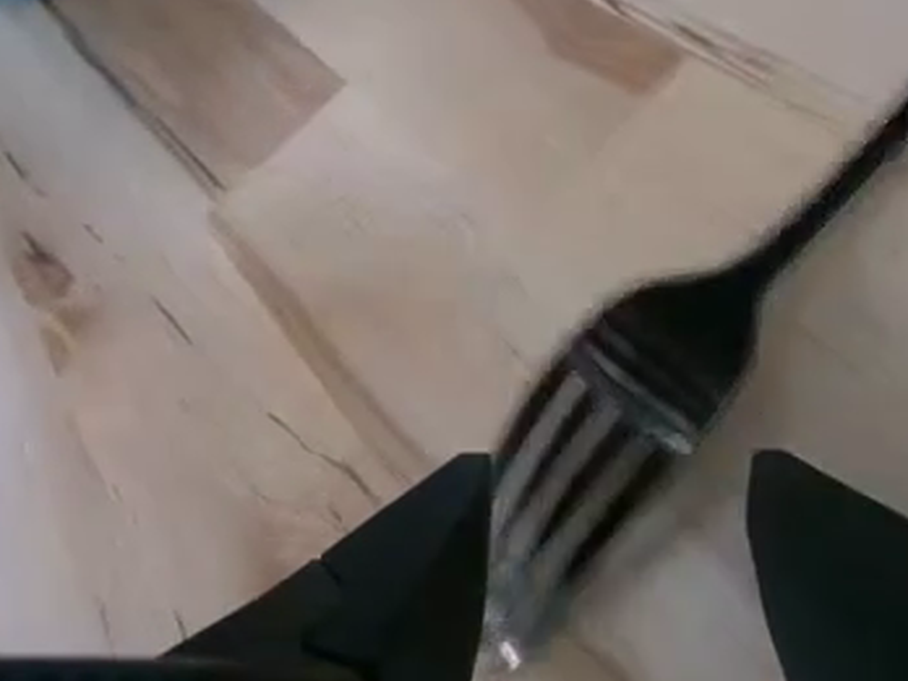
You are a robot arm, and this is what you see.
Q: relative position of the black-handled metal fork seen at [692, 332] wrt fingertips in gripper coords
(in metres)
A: Right 0.008 metres; up 0.019 metres; forward 0.009 metres.
